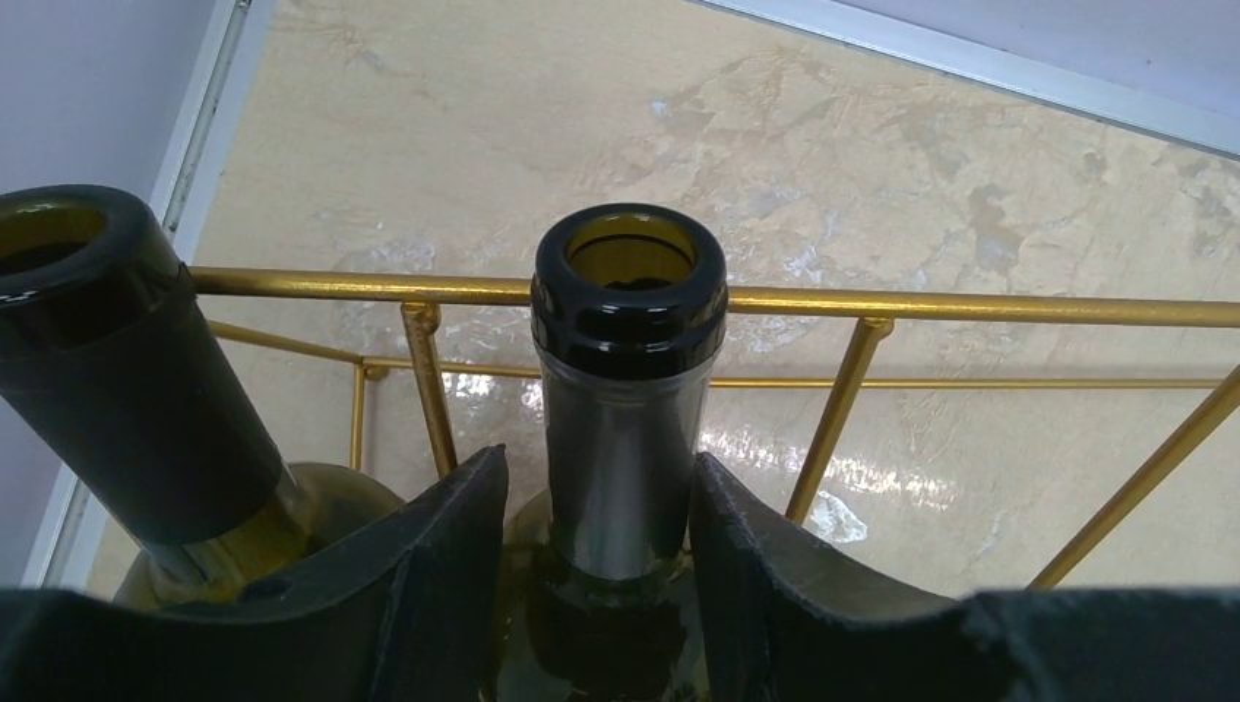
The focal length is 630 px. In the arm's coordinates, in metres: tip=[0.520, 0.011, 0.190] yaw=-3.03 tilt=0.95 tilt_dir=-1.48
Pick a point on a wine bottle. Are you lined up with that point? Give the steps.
Wine bottle: pixel (629, 364)
Where the gripper would land if it went straight down: (595, 459)
Offset right in the picture ≈ 0.005 m
Offset up in the picture ≈ 0.017 m
Picture right, in the arm's axes = (cos(yaw), sin(yaw)) = (cos(-3.03), sin(-3.03)) = (-0.994, -0.111)
Picture up, in the arm's axes = (-sin(yaw), cos(yaw)) = (0.111, -0.994)
Move = offset right × picture right + offset up × picture up = 0.005 × (-0.994, -0.111) + 0.017 × (0.111, -0.994) = (-0.003, -0.017) m
Goal = tip + move = (0.520, 0.011) + (-0.003, -0.017) = (0.517, -0.006) m
Distance to move = √((-0.003)² + (-0.017)²) = 0.017 m
Lined up (within 0.02 m)? 0.017 < 0.02, so yes
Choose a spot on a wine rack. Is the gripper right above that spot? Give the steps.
Wine rack: pixel (951, 309)
Where the gripper would land if it went straight down: (595, 459)
Offset right in the picture ≈ 0.065 m
Offset up in the picture ≈ 0.030 m
Picture right, in the arm's axes = (cos(yaw), sin(yaw)) = (cos(-3.03), sin(-3.03)) = (-0.994, -0.111)
Picture up, in the arm's axes = (-sin(yaw), cos(yaw)) = (0.111, -0.994)
Move = offset right × picture right + offset up × picture up = 0.065 × (-0.994, -0.111) + 0.030 × (0.111, -0.994) = (-0.061, -0.037) m
Goal = tip + move = (0.520, 0.011) + (-0.061, -0.037) = (0.459, -0.026) m
Distance to move = √((-0.061)² + (-0.037)²) = 0.071 m
Lined up (within 0.02 m)? 0.071 ≥ 0.02, so no
